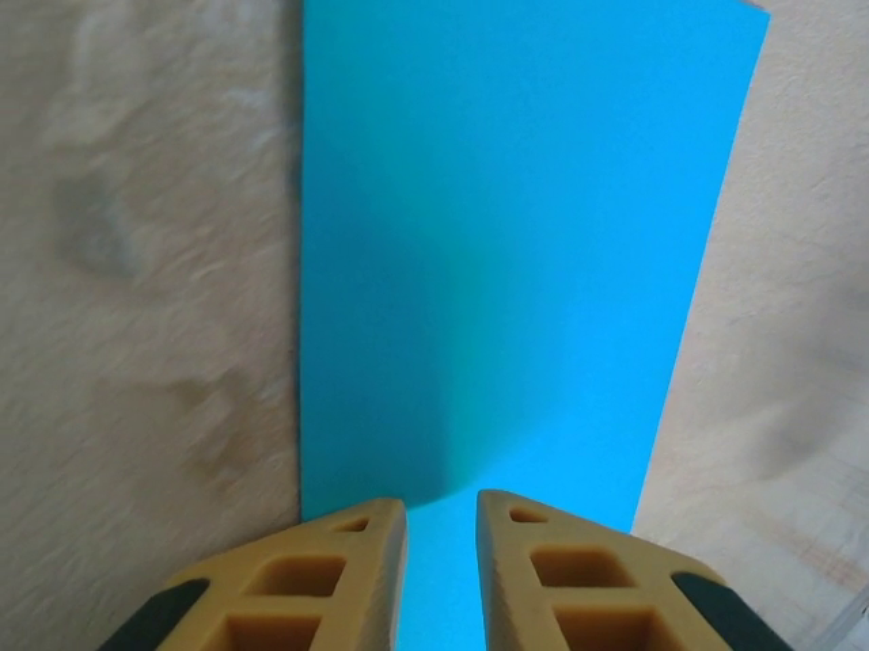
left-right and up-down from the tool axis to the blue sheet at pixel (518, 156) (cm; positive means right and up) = (1.2, 5.9)
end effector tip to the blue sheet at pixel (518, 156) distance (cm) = 6.2
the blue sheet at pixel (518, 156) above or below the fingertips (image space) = above
